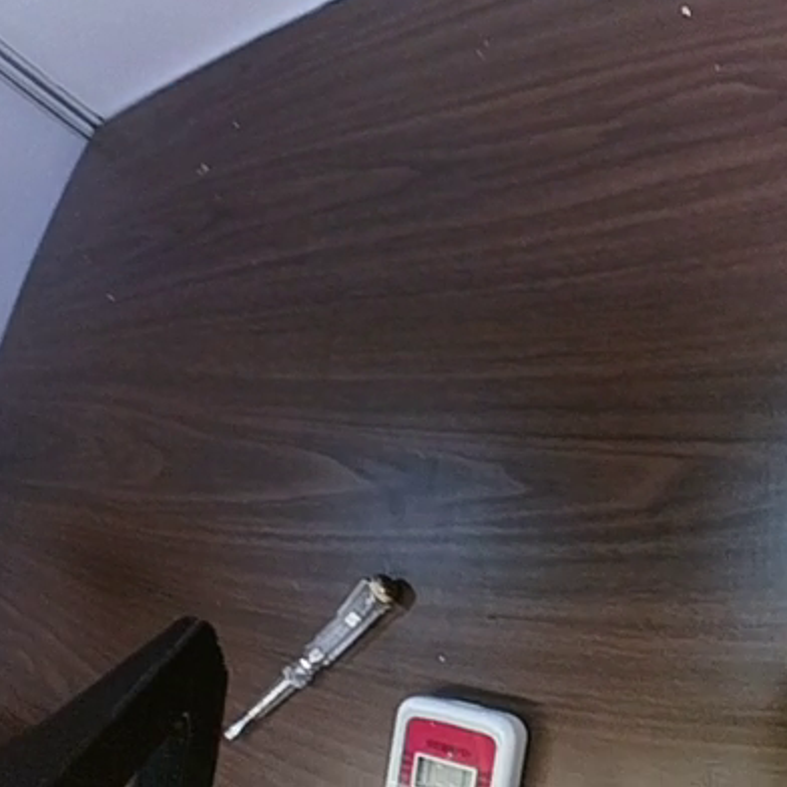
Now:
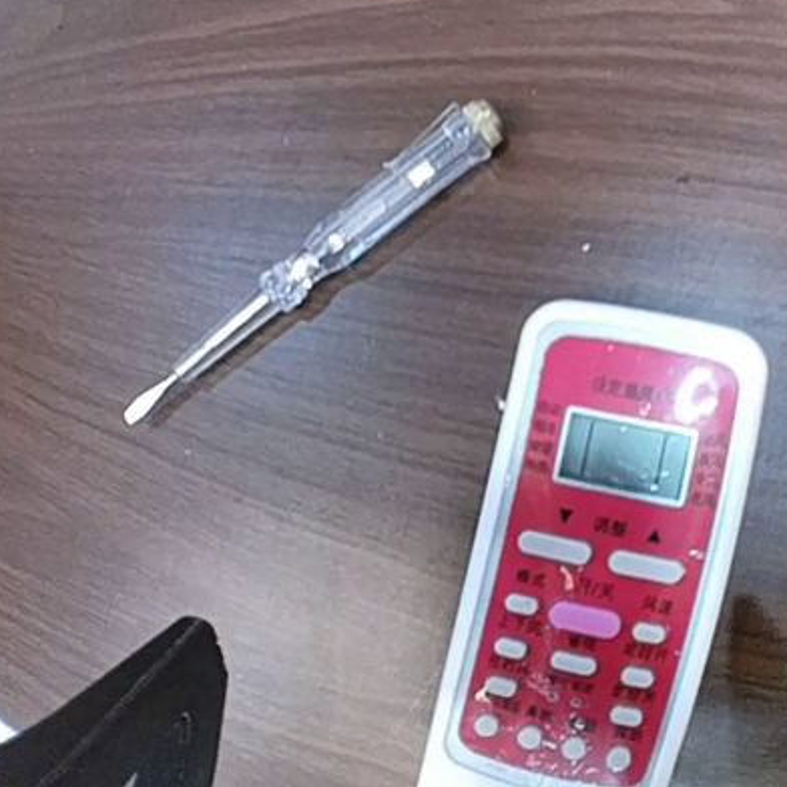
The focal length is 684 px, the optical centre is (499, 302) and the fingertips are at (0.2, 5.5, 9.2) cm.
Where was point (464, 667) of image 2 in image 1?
out of view
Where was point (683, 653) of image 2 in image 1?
out of view
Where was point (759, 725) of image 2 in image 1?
out of view
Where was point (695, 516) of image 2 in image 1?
out of view
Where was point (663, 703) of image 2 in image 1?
out of view
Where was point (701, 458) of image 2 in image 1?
[478, 783]
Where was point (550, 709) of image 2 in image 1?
out of view
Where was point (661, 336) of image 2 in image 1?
[459, 719]
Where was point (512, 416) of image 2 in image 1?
[393, 756]
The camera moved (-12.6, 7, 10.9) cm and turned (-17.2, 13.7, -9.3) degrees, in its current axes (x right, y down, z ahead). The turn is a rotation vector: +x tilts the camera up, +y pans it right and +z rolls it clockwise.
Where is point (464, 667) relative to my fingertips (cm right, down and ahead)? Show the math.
Match in image 1: out of view, so can't triangulate
Depth ≈ 13.3 cm
Right of the camera ≈ -0.8 cm
Down from the camera ≈ 7.9 cm
From the fingertips = (right, down, depth) − fingertips = (-0.8, 7.9, 13.3) − (0.2, 5.5, 9.2) = (-1.0, 2.4, 4.1) cm
Between the fingers? no
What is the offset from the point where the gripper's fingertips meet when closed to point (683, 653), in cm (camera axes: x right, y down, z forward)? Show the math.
Match in image 1: out of view, so can't triangulate
Depth ≈ 12.3 cm
Right of the camera ≈ 3.7 cm
Down from the camera ≈ 7.1 cm
From the fingertips = (right, down, depth) − fingertips = (3.7, 7.1, 12.3) − (0.2, 5.5, 9.2) = (3.5, 1.6, 3.1) cm
Between the fingers? no
